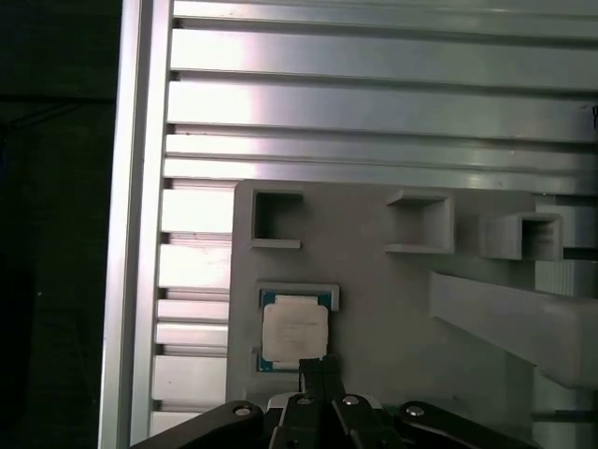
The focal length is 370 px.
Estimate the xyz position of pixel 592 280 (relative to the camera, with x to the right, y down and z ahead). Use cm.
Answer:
(22.0, 3.8, 27.3)

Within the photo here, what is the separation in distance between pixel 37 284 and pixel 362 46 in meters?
1.183

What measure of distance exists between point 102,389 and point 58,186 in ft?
3.381

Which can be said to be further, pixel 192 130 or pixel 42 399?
pixel 42 399

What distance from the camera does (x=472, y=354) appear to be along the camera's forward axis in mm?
264

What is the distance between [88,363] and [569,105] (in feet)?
4.063

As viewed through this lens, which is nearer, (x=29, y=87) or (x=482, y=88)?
(x=482, y=88)

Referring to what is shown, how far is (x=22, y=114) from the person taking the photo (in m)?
1.039

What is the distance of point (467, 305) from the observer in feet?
0.698

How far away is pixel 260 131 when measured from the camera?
274mm

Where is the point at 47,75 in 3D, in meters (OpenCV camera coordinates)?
(-0.748, -0.458, 1.098)

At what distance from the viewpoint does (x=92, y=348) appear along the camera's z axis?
3.524ft

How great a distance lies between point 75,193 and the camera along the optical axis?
1090 millimetres

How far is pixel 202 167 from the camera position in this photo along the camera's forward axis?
27.2 cm

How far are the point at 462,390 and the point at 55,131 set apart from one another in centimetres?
124.6

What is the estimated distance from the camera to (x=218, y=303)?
269 mm

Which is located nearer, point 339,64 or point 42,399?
point 339,64
